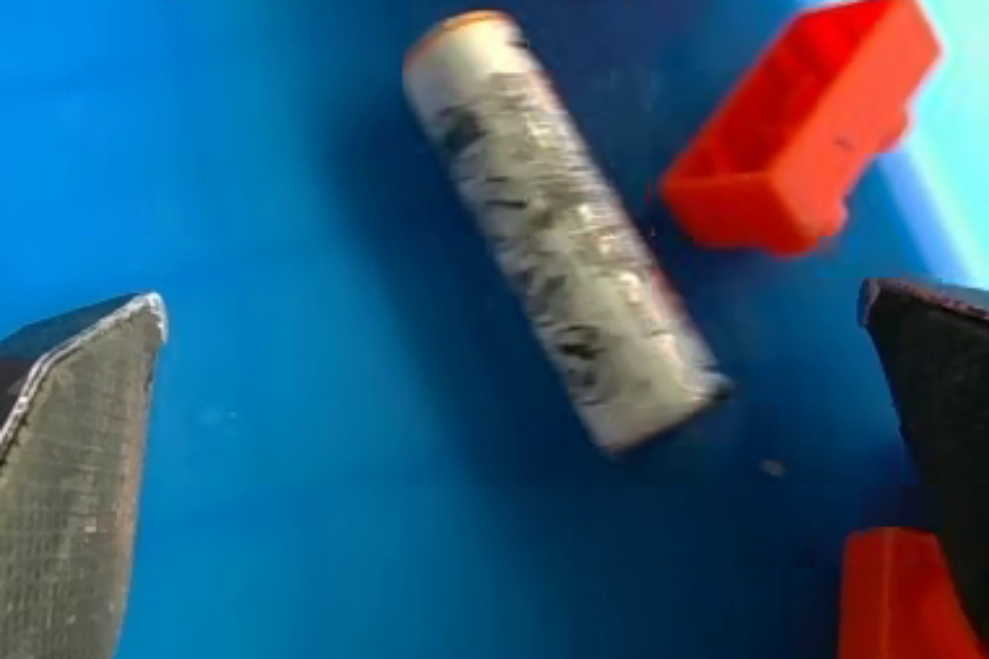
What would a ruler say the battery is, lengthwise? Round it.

Around 5 cm

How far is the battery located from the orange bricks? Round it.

Around 3 cm

